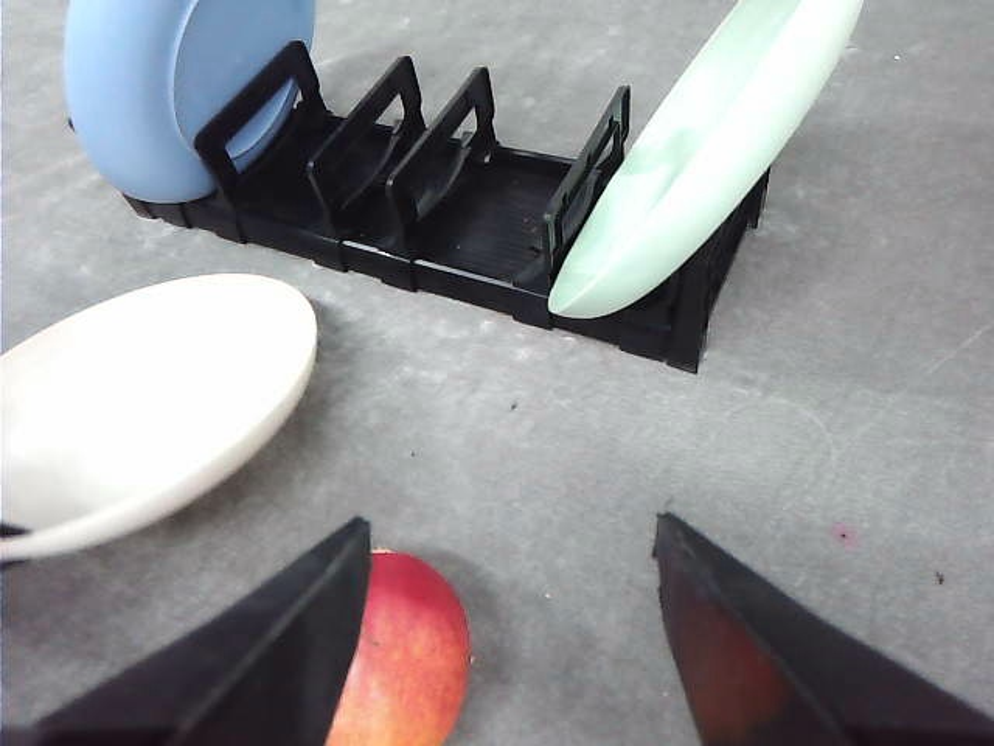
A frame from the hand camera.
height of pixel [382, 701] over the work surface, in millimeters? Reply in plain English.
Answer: Measured up from the work surface, pixel [382, 701] is at 62 mm.
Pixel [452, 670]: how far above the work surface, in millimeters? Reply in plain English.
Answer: Pixel [452, 670] is 48 mm above the work surface.
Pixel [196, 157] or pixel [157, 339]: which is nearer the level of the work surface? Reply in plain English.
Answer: Of pixel [196, 157] and pixel [157, 339], pixel [157, 339] is lower.
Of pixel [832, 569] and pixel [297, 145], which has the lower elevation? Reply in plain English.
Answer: The one that's lower is pixel [832, 569].
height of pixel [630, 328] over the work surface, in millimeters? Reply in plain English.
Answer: Pixel [630, 328] is 16 mm above the work surface.
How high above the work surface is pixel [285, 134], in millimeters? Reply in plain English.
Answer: Measured up from the work surface, pixel [285, 134] is at 29 mm.
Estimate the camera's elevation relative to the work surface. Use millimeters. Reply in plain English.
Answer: The camera is 297 mm above the work surface.
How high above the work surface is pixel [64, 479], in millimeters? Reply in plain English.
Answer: Measured up from the work surface, pixel [64, 479] is at 16 mm.
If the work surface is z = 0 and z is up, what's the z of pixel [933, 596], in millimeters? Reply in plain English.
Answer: Measured up from the work surface, pixel [933, 596] is at 0 mm.
